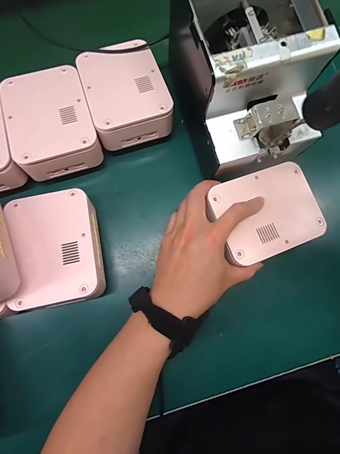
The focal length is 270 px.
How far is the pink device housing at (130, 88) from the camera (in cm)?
36.4
